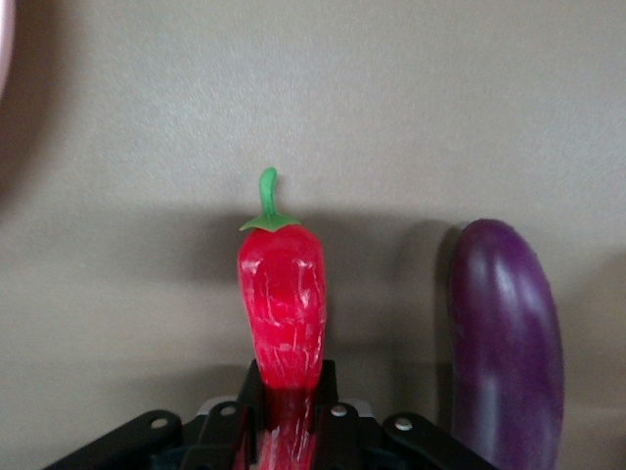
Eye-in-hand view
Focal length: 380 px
Give the depth of the surface at [348, 196] relative to the camera. Answer in centimeters. Approximately 15.2 cm.
The surface at [454, 118] — depth in centimeters? Maybe 15.1 cm.
Need depth of the surface at [145, 361] from the camera. Answer in centimeters. I'd estimate 15.4 cm.
How far into the scene is the surface at [417, 31], counting from the camera in centimeters? 14.5 cm.
What is the depth value of the surface at [214, 101] in centimeters? Approximately 14.2 cm.
Give me the range from the camera to the surface at [590, 188]. Answer in centimeters. It's roughly 16.2 cm from the lens.
